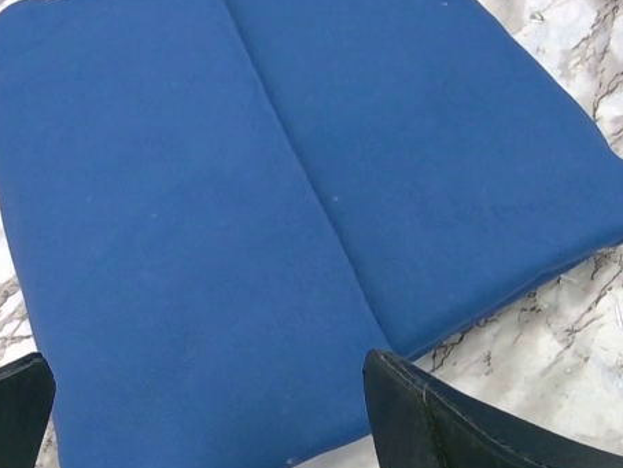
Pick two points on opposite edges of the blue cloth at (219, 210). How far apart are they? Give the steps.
Real size ≈ 27.6 cm
Opposite edges: (22, 287), (553, 81)
Apparent size = √((553 - 22)² + (287 - 81)²) = 570 px
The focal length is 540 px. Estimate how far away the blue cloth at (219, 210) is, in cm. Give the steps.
Depth = focal length · real size / apparent size = 540 · 27.6 / 570 = 26.1 cm
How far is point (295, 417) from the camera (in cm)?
21.2
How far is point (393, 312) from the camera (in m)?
0.228
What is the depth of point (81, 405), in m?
0.254
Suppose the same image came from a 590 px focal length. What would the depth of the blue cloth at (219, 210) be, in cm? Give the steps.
Depth = focal length · real size / apparent size = 590 · 27.6 / 570 = 28.6 cm
